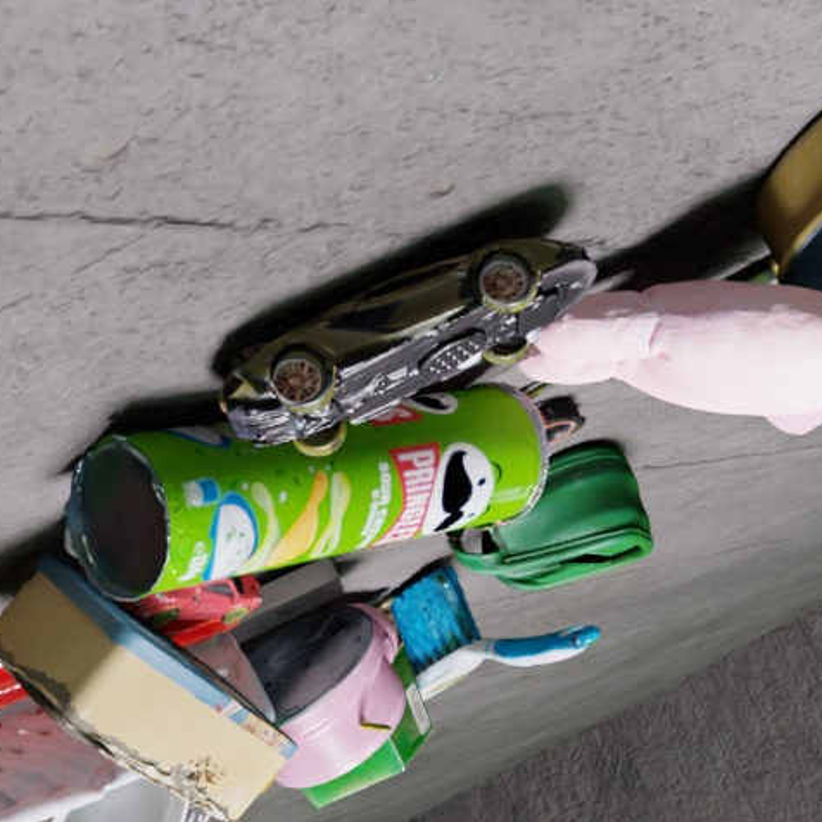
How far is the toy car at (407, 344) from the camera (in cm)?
63.3
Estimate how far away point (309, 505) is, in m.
0.683
